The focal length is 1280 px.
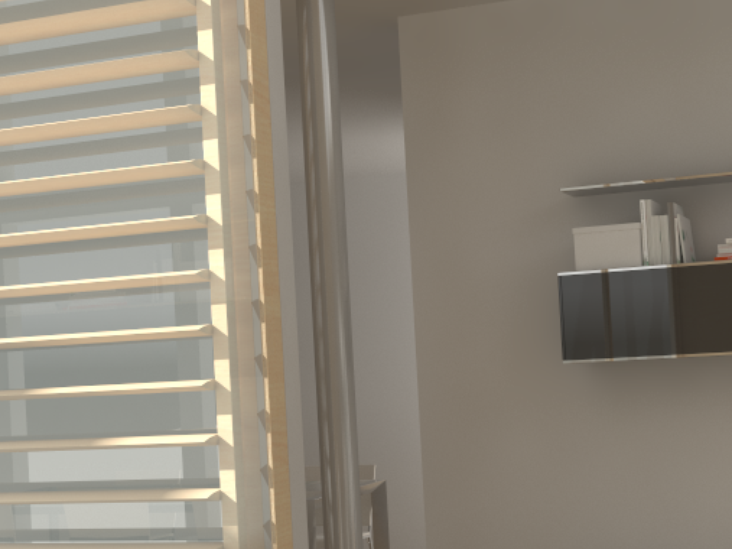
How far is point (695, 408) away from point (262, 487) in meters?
1.69

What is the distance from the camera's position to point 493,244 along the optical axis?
4.75 m

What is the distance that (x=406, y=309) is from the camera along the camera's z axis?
895 centimetres

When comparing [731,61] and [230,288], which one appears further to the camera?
[731,61]

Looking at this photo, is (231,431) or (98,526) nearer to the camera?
(98,526)

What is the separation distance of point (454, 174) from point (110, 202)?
205 cm

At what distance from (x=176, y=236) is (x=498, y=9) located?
79.2 inches

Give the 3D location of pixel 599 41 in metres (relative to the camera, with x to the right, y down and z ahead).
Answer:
(0.85, -0.84, 4.62)

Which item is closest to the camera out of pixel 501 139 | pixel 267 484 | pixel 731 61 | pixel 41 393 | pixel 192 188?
pixel 41 393

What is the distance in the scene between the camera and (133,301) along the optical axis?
3055 millimetres

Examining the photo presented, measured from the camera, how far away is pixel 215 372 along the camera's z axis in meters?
3.38

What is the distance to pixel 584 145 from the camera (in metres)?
4.63

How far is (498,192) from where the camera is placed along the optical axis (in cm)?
475

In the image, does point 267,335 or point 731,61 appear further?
point 731,61

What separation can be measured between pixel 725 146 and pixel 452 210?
1032mm

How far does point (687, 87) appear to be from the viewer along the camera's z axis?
449 cm

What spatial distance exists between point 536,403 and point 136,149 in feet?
6.82

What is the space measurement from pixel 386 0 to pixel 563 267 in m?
1.17

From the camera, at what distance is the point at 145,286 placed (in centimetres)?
310

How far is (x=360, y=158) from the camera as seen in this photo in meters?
8.29

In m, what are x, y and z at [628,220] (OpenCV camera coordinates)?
(0.94, -0.19, 4.55)

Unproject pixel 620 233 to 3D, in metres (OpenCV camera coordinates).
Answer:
(0.86, -0.14, 4.28)

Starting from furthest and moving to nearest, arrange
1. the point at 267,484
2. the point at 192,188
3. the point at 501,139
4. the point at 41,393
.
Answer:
the point at 501,139 → the point at 267,484 → the point at 192,188 → the point at 41,393
